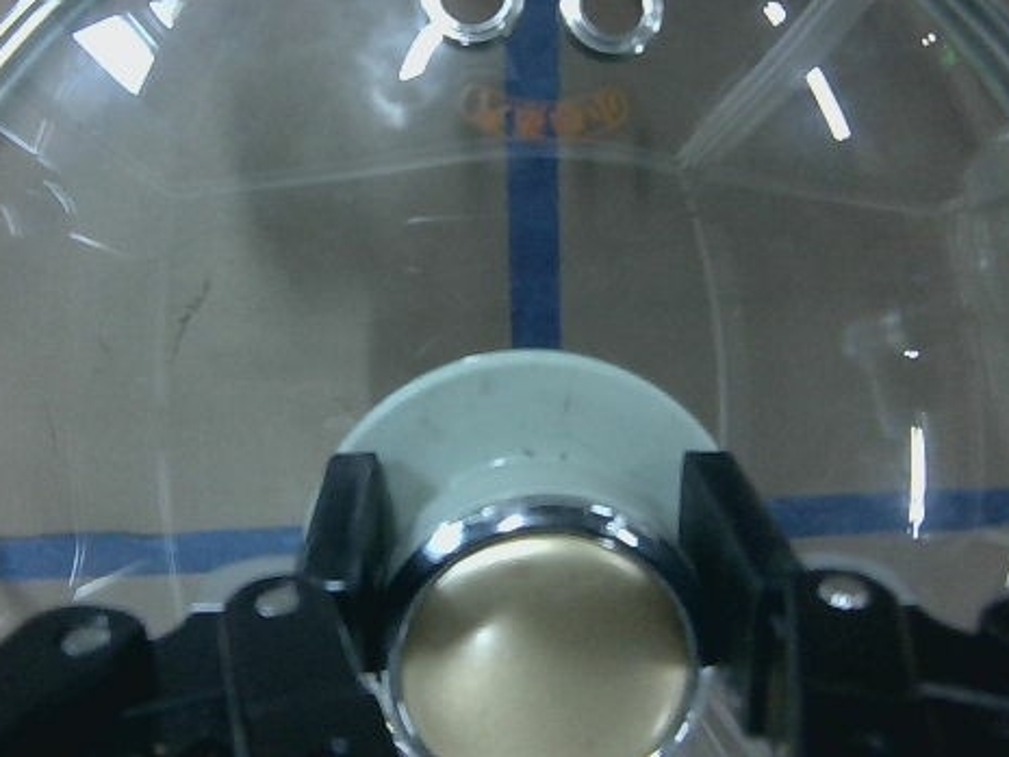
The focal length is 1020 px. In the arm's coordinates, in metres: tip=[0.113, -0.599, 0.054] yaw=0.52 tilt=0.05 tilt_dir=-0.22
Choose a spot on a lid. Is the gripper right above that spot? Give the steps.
Lid: pixel (426, 90)
Spot straight below the gripper: (533, 516)
Gap right in the picture: about -0.016 m
Gap up in the picture: about 0.062 m
Picture right, in the arm's axes = (cos(yaw), sin(yaw)) = (cos(0.52), sin(0.52)) = (0.868, 0.497)
Picture up, in the arm's axes = (-sin(yaw), cos(yaw)) = (-0.497, 0.868)
Move = gap right * picture right + gap up * picture up = -0.016 * (0.868, 0.497) + 0.062 * (-0.497, 0.868) = (-0.045, 0.046) m
Goal = tip + move = (0.113, -0.599) + (-0.045, 0.046) = (0.068, -0.553) m
Length of the move = sqrt((-0.045)^2 + 0.046^2) = 0.064 m
Lined up (within 0.02 m)? 0.064 >= 0.02, so no
